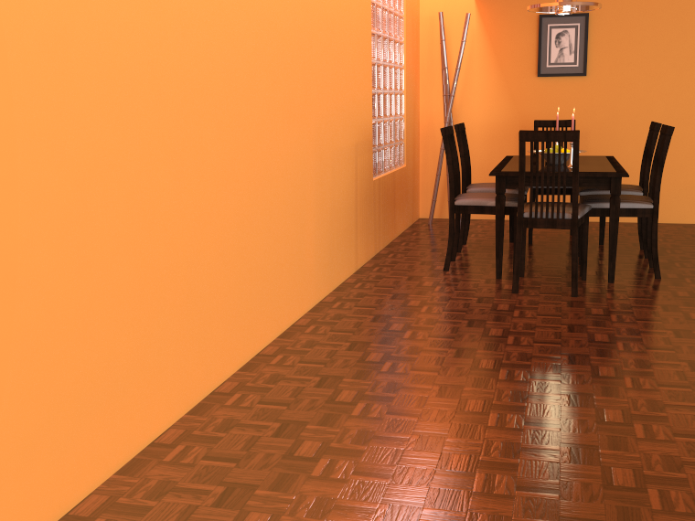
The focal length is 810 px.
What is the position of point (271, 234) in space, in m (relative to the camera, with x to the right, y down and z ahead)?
(-0.30, -0.10, 3.23)

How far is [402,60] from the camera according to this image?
581 centimetres

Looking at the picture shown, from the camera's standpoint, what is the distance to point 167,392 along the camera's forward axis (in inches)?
95.1

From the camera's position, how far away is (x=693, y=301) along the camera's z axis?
3.79 meters

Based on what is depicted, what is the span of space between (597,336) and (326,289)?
1.37 metres

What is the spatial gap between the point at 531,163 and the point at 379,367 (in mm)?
1490

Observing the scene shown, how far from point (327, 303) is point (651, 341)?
148cm

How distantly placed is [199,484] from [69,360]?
455 millimetres

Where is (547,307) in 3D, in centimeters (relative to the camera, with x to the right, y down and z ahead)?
(92, 22, 373)

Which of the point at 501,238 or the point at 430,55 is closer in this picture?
the point at 501,238

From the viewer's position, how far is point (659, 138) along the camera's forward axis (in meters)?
4.39

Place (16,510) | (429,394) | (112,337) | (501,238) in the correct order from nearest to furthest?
(16,510) < (112,337) < (429,394) < (501,238)

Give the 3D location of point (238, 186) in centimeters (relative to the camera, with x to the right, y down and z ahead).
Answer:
(-39, -26, 289)

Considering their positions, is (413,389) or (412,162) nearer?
(413,389)

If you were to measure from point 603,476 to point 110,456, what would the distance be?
1271 millimetres

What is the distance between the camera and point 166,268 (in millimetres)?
2385

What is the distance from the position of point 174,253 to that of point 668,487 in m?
1.50

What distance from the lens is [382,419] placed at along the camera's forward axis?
8.05 feet

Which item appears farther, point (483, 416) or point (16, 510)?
point (483, 416)

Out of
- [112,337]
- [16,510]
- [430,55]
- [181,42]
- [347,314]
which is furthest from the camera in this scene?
[430,55]

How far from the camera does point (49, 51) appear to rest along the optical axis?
182 cm

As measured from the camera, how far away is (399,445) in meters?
2.27

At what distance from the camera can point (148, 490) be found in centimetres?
204
